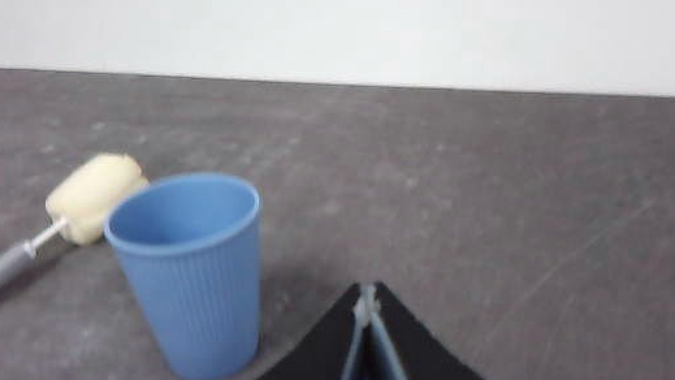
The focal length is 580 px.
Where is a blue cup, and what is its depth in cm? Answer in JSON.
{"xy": [197, 286], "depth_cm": 29.0}
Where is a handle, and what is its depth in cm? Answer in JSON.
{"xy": [17, 258], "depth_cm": 44.7}
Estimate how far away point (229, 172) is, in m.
0.60
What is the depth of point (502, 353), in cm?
36.5
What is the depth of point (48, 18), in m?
0.89
